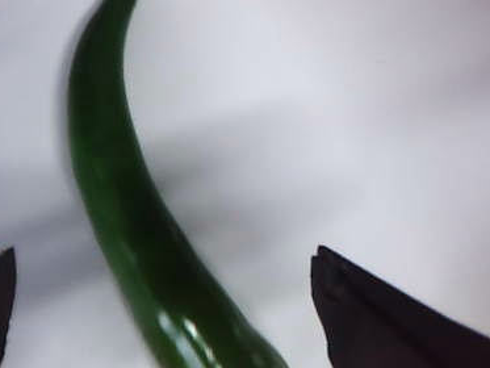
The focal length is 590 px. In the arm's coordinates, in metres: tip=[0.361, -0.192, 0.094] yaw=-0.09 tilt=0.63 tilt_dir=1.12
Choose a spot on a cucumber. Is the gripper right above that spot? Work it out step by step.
Cucumber: pixel (130, 188)
Spot straight below the gripper: (128, 272)
Offset right in the picture: about 0.001 m
Offset up in the picture: about 0.024 m
Picture right, in the arm's axes = (cos(yaw), sin(yaw)) = (cos(-0.09), sin(-0.09)) = (0.996, -0.090)
Picture up, in the arm's axes = (-sin(yaw), cos(yaw)) = (0.090, 0.996)
Move = offset right * picture right + offset up * picture up = 0.001 * (0.996, -0.090) + 0.024 * (0.090, 0.996) = (0.003, 0.024) m
Target = tip + move = (0.361, -0.192) + (0.003, 0.024) = (0.364, -0.168) m
Length of the move = sqrt(0.003^2 + 0.024^2) = 0.024 m
Lined up (within 0.02 m)? 0.024 >= 0.02, so no
